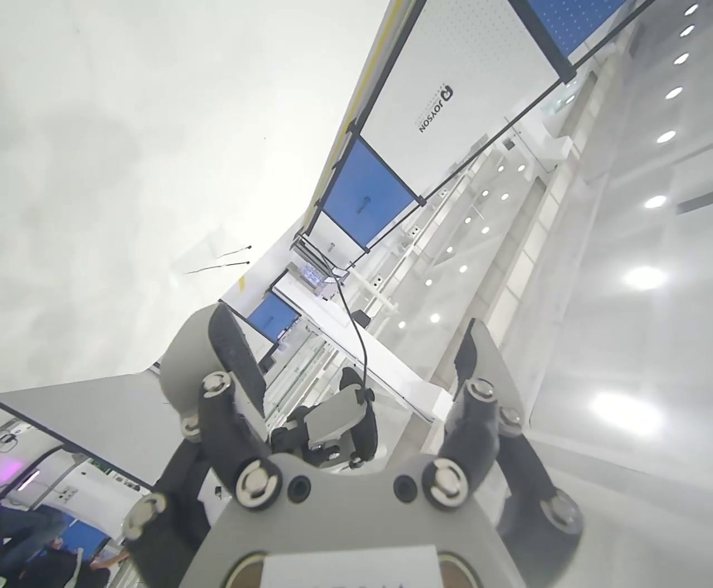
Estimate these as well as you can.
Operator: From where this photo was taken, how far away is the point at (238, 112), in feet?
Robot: 0.8
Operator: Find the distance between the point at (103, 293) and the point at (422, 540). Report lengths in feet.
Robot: 1.1
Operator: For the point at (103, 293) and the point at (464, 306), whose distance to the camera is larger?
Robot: point at (464, 306)
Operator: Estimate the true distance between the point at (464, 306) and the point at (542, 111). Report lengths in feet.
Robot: 14.9
